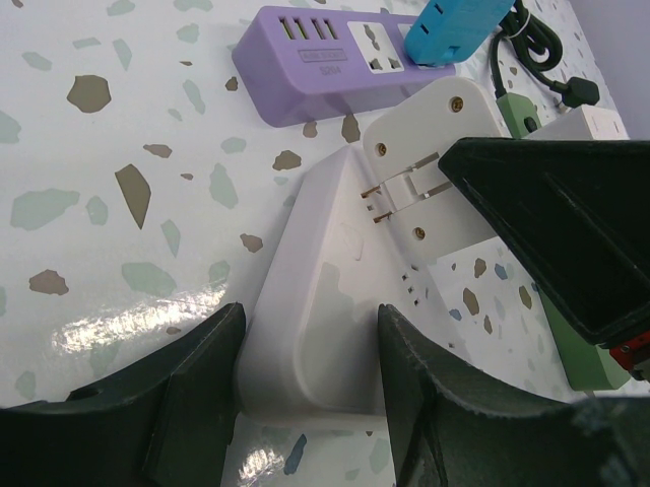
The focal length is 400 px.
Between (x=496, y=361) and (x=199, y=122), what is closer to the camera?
(x=199, y=122)

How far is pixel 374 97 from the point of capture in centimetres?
23.9

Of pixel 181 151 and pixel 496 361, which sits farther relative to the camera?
pixel 496 361

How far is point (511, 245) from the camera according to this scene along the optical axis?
0.464 feet

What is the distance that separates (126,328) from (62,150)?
0.232ft

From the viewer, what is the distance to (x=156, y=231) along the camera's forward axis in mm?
158

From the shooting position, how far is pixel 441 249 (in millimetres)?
170

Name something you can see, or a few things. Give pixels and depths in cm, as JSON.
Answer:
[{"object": "socket block", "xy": [325, 284], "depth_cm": 13.9}]

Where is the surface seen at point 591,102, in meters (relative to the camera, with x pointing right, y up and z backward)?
(0.295, 0.163, -0.444)

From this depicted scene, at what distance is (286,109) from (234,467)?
16.1 centimetres

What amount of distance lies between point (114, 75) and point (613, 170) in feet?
0.629

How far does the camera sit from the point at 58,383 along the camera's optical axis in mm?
126

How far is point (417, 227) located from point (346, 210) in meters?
0.035

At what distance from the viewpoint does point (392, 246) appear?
18.6cm

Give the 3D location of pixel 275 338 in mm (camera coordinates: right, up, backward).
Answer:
(-17, -29, -124)

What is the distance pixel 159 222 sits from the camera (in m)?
0.160

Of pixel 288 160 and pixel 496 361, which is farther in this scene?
pixel 496 361

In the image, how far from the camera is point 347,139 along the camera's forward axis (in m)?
0.240
